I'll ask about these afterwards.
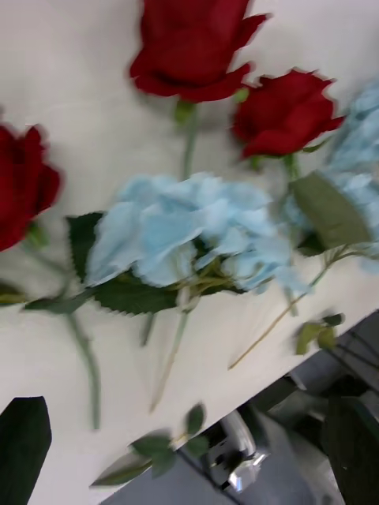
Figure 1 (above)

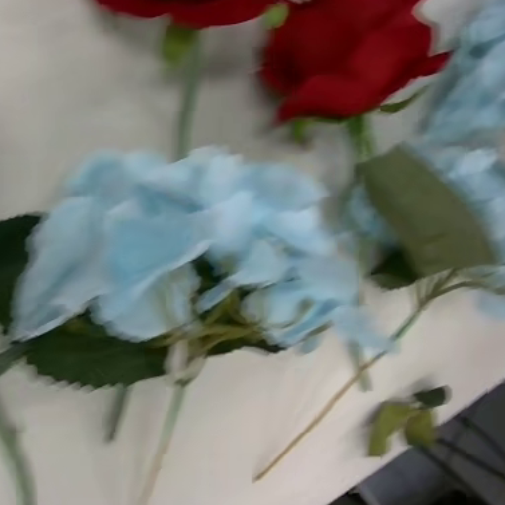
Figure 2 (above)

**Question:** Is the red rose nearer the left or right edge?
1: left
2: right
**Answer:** 2

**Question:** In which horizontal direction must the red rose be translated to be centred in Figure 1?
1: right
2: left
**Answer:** 2

